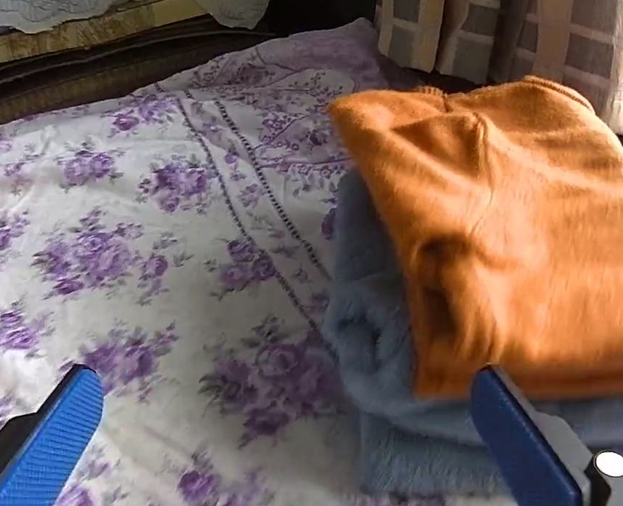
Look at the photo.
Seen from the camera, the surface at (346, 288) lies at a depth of 184 millimetres.
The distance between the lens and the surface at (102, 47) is 496 millimetres.
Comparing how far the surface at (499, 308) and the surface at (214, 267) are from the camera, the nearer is the surface at (499, 308).
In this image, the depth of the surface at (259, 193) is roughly 340 millimetres.
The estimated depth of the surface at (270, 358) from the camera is 233 millimetres.
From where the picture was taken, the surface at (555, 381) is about 133 millimetres away.
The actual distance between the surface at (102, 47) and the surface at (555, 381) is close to 598 millimetres.
